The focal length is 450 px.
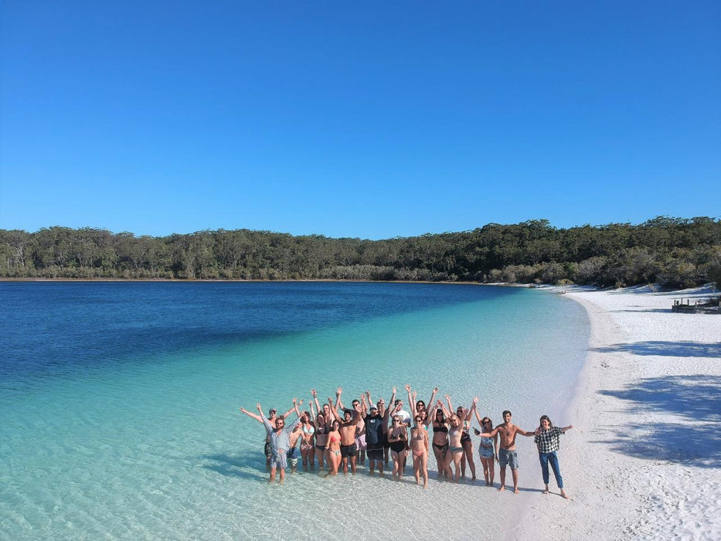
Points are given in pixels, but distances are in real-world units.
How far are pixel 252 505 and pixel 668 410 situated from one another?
963 centimetres

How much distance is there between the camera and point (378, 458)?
798 cm

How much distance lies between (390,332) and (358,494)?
67.8ft

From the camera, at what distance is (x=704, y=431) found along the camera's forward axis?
29.6ft

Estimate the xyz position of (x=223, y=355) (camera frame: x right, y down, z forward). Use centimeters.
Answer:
(-622, 389, 2045)

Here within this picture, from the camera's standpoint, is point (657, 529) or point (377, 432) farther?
point (377, 432)

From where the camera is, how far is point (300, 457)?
8930 mm

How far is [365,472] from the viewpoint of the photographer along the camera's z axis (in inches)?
321

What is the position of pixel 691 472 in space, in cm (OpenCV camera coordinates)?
(536, 327, 728)

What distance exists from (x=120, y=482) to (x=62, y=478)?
1165mm

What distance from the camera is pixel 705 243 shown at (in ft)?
228

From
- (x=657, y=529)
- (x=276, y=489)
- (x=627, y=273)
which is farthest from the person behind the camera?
(x=627, y=273)

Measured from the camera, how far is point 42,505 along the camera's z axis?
7.26 metres

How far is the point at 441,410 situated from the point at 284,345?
646 inches

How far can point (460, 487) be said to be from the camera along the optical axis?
24.7 feet

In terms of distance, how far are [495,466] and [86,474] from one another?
7.56 meters

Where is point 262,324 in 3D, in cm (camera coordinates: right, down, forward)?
(-727, 403, 3328)

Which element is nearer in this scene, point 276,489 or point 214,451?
point 276,489

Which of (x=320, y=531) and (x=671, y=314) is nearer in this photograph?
(x=320, y=531)

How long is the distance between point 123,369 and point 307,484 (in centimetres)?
1309

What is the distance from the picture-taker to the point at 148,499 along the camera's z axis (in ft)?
24.4

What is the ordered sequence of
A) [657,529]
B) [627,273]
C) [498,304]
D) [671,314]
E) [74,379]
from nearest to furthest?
[657,529] → [74,379] → [671,314] → [498,304] → [627,273]

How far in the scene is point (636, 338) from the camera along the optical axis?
69.1 feet
